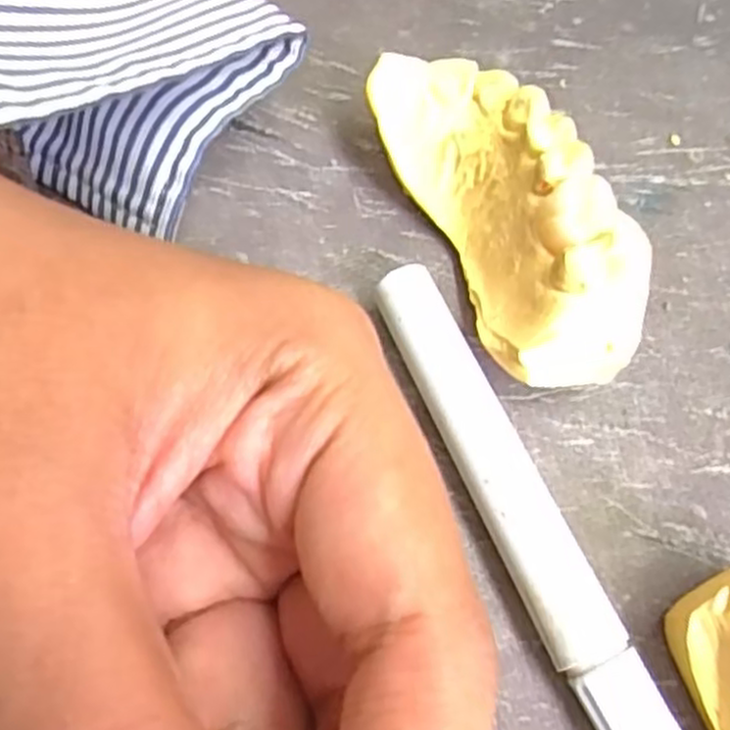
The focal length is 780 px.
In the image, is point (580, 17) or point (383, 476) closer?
point (383, 476)

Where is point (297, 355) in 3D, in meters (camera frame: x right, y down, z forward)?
(-0.008, -0.001, 0.093)

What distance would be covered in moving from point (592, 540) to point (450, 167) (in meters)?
0.074

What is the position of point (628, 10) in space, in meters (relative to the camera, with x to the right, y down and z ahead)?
(0.060, -0.081, 0.176)

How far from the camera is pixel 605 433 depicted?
14.1cm

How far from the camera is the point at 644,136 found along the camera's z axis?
163mm

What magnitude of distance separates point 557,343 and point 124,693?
83 mm

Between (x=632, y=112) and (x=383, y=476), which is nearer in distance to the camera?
(x=383, y=476)

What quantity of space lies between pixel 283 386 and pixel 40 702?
0.131ft

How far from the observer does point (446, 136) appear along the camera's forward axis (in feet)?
0.484

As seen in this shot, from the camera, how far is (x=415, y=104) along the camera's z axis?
0.148 meters

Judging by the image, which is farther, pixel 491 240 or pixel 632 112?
pixel 632 112

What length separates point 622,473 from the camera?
138 mm

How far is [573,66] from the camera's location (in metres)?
0.170

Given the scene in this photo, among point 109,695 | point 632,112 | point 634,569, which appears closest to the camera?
point 109,695

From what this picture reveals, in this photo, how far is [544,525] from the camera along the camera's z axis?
0.125 meters

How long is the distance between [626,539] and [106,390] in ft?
0.302

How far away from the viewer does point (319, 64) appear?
0.174 m

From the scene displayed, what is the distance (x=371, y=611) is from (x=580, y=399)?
7.6cm

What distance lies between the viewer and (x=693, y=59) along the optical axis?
170mm

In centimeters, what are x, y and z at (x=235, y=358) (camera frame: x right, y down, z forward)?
(-1.5, -0.1, 9.3)

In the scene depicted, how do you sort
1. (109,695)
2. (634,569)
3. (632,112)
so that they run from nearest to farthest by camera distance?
(109,695)
(634,569)
(632,112)
